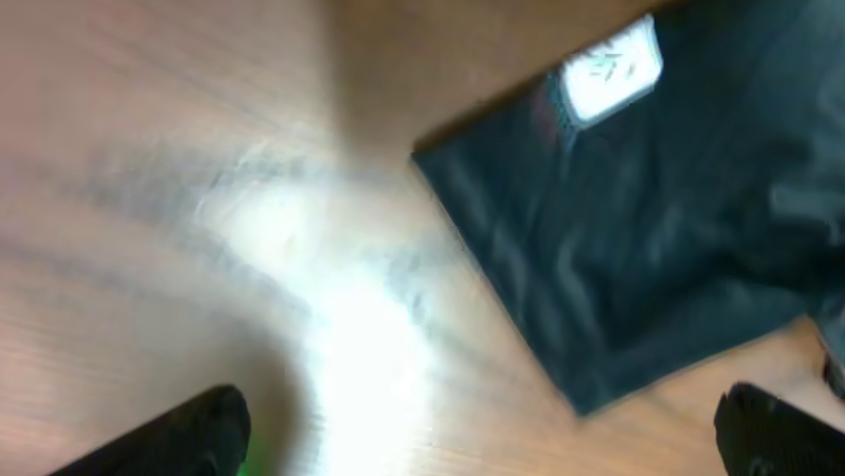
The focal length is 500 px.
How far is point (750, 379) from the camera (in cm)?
25.5
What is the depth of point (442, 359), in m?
0.221
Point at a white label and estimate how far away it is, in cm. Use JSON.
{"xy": [613, 70], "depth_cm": 18.6}
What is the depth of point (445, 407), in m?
0.230
